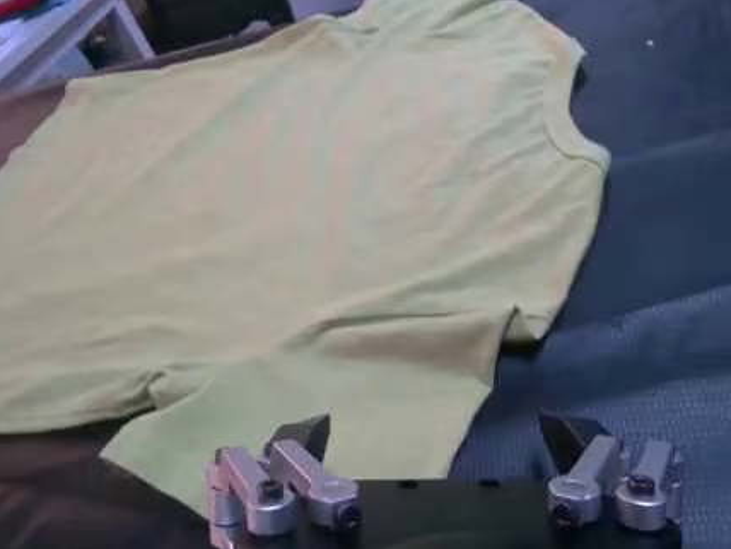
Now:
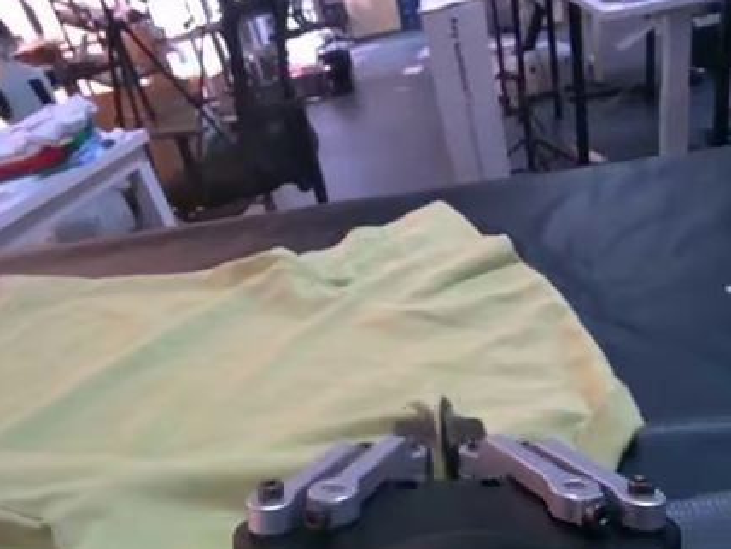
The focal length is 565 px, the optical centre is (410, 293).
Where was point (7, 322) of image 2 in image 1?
[74, 135]
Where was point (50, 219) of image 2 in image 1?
[43, 67]
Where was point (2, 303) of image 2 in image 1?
[60, 122]
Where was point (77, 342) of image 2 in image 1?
[145, 139]
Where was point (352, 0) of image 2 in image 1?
out of view
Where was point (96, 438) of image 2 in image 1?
[193, 191]
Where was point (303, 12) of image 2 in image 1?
out of view
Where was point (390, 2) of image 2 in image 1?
out of view
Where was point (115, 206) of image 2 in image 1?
[76, 61]
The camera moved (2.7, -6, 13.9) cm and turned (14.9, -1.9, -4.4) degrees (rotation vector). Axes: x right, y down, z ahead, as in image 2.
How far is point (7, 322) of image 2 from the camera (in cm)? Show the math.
In image 1: (74, 135)
Lens distortion: small
Without the rotation = (74, 135) rotated by (-14.9, 1.9, 4.4) degrees = (119, 264)
Disparity in x = 119 - 7 = 112 px
Pixels from centre = 119 - 410 = -291 px
Depth = (focal length × move right - pixels from centre × move ahead) / disparity = (565 × 2.7 - (-291) × 13.9) / 112 = (1525.5 - (-4044.9)) / 112 = 5570.4 / 112 = 49.7 cm
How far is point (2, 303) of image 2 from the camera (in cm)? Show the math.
In image 1: (60, 122)
Lens distortion: small
Without the rotation = (60, 122) rotated by (-14.9, 1.9, 4.4) degrees = (109, 252)
Disparity in x = 109 - 2 = 107 px
Pixels from centre = 109 - 410 = -301 px
Depth = (focal length × move right - pixels from centre × move ahead) / disparity = (565 × 2.7 - (-301) × 13.9) / 107 = (1525.5 - (-4183.9)) / 107 = 5709.4 / 107 = 53.4 cm
